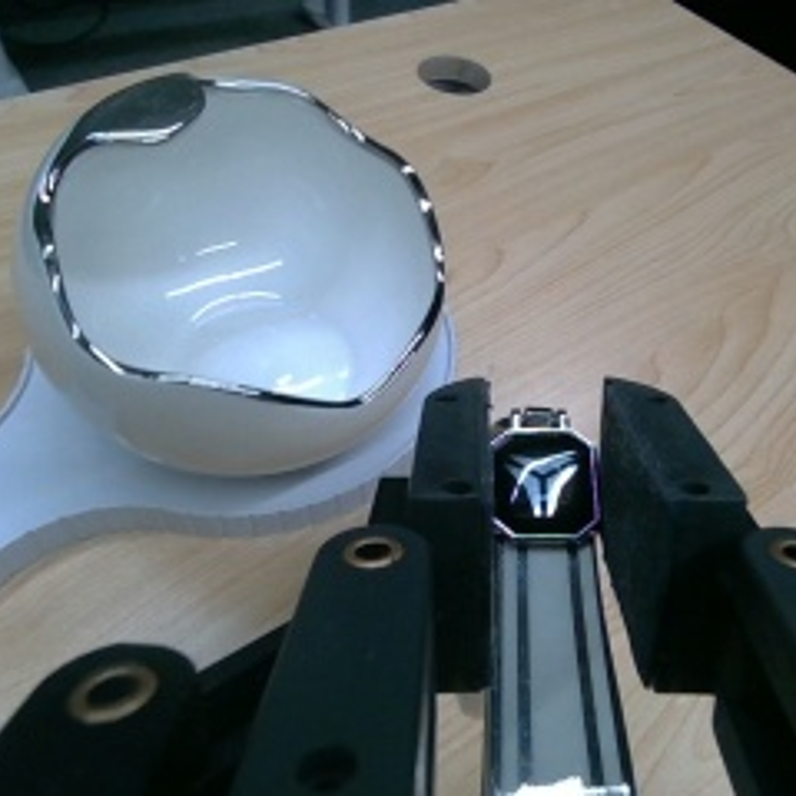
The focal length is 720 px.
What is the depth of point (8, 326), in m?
0.299
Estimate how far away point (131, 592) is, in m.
0.240
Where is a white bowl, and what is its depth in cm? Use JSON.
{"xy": [233, 263], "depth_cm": 27.4}
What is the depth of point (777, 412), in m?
0.333
